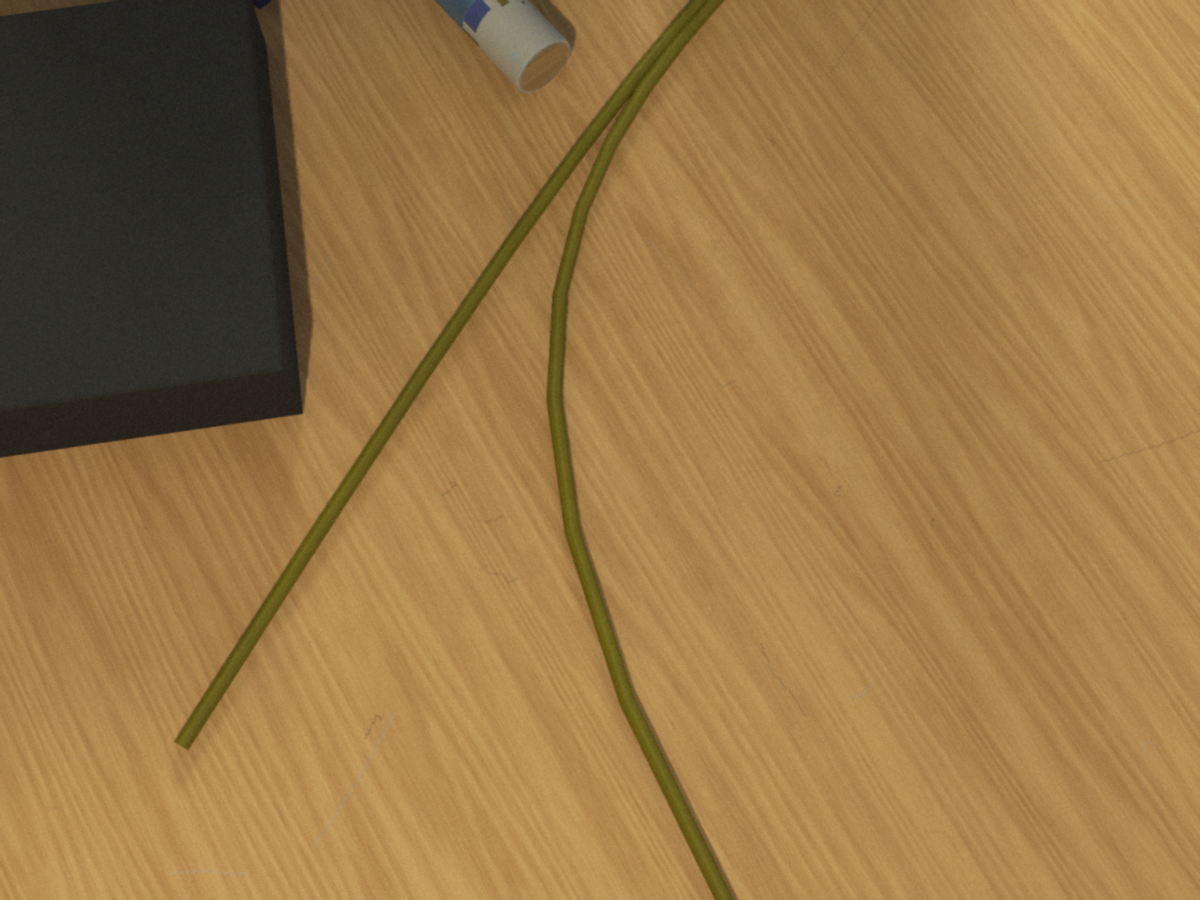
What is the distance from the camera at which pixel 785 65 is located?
0.54 m

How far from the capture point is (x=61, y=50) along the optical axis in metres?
0.51

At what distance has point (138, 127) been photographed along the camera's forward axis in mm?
498

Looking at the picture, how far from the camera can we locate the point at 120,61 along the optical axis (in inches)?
19.92

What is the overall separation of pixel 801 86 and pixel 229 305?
191 millimetres

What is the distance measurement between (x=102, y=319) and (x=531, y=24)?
0.512ft

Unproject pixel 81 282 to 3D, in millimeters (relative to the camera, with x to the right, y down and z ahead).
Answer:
(-144, -46, 481)

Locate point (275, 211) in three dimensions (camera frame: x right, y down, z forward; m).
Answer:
(-0.095, -0.070, 0.506)

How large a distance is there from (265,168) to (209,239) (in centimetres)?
2.8

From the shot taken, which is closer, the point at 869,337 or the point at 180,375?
the point at 180,375

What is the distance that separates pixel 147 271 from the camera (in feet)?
1.58

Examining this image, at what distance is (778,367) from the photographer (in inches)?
19.91

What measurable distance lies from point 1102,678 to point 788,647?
0.09 meters

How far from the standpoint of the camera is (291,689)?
1.552 feet

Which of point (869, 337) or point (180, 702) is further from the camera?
point (869, 337)

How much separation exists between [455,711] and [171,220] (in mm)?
159

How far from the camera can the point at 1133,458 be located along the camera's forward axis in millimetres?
495

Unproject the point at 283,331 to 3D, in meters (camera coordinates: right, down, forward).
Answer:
(-0.088, -0.033, 0.484)

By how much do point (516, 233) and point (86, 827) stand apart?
0.678 ft

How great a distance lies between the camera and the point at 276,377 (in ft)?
1.56
